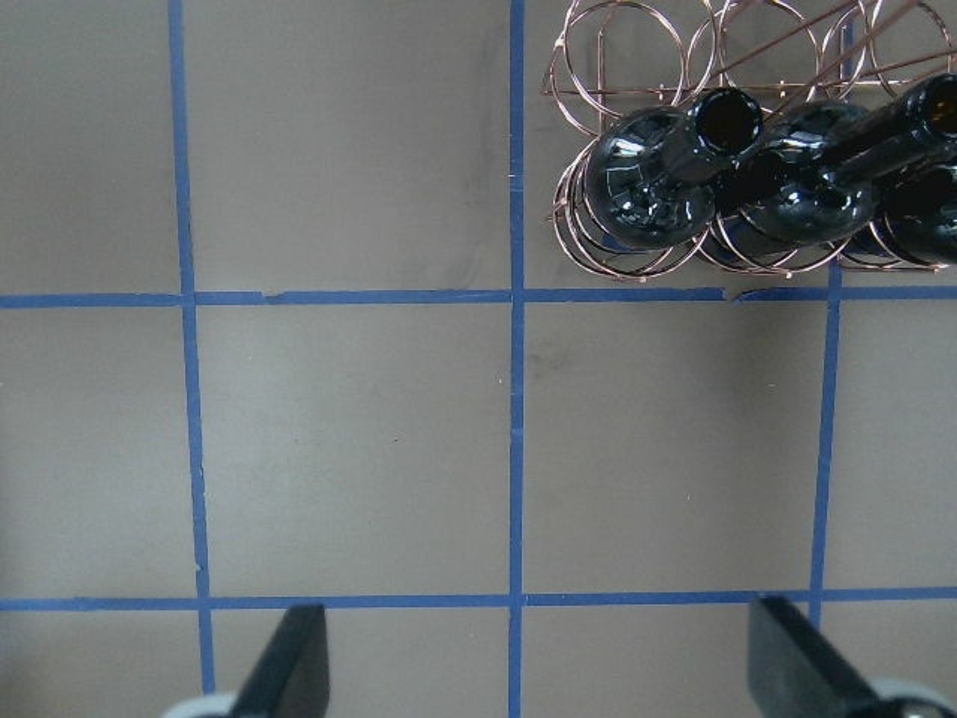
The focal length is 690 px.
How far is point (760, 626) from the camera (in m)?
0.14
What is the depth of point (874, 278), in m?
0.52
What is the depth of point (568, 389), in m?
0.53
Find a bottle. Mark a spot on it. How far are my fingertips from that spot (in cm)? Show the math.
Where the fingertips would meet: at (534, 614), depth ≈ 16.0 cm
Bottle: at (652, 168), depth ≈ 32.4 cm
Ahead = object depth - fingertip depth = 32.4 - 16.0 = 16.4 cm
Right of the fingertips ≈ 6.7 cm
Down from the fingertips ≈ -14.7 cm
Straight-line distance = sqrt(ahead^2 + right^2 + down^2) = sqrt(16.4^2 + 6.7^2 + (-14.7)^2) = 23.0 cm
